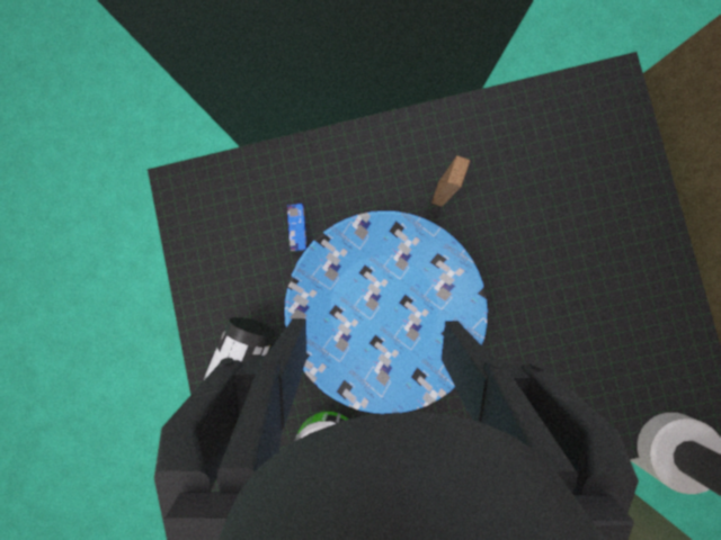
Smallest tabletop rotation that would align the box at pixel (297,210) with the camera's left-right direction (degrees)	85
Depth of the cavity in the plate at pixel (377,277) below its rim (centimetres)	3.1
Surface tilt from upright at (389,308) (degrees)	90
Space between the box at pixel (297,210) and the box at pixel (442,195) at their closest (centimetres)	17.6
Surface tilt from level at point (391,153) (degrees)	0
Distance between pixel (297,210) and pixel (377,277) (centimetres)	14.2
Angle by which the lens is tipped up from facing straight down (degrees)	3
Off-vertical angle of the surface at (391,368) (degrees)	62
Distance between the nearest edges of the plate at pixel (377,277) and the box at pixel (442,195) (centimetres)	3.4
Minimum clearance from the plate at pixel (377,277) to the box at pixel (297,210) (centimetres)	2.4
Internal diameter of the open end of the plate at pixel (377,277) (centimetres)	24.5
